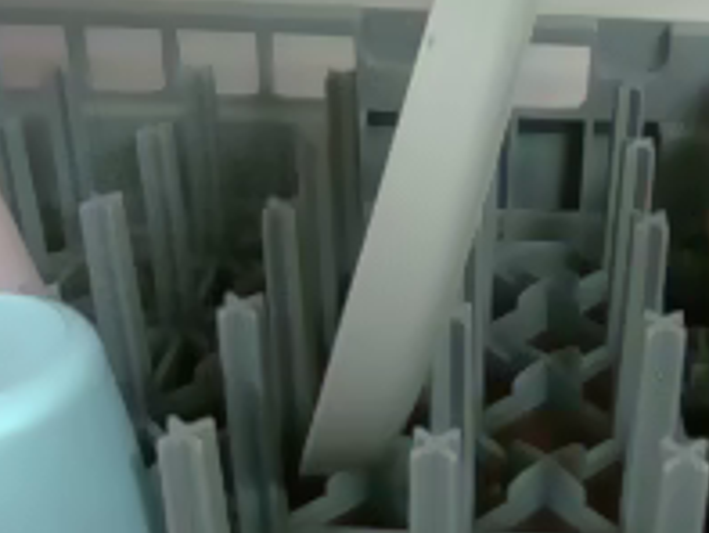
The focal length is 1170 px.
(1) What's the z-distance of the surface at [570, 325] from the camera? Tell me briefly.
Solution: Somewhere near 17.5 in.
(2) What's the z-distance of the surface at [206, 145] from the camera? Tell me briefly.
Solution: Somewhere near 20.4 in.
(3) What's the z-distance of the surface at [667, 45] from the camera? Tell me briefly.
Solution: Somewhere near 18.3 in.
